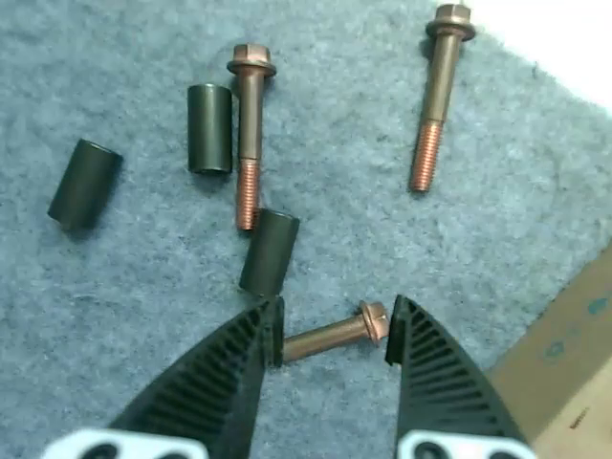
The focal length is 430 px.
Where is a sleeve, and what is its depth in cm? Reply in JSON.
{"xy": [269, 251], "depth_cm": 17.1}
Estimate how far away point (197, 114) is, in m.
0.171
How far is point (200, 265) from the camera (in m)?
0.186
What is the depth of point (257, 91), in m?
0.176
